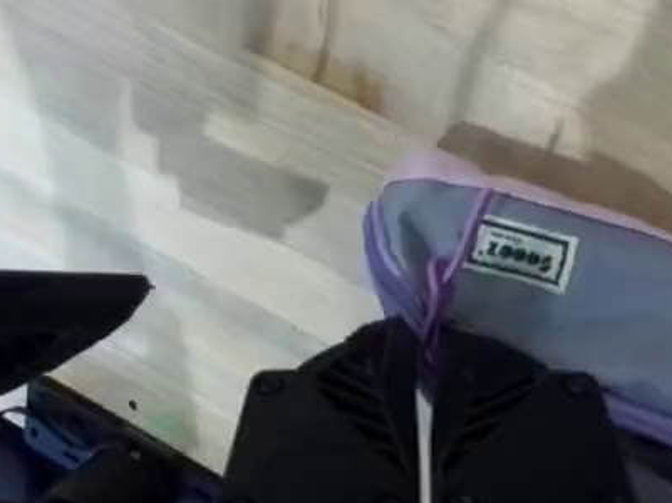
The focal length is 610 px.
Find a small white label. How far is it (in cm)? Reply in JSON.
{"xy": [522, 257], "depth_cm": 21.6}
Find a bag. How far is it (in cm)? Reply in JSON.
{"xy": [662, 336], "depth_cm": 21.3}
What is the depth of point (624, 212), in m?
0.280
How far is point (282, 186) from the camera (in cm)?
33.1
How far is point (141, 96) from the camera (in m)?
0.337
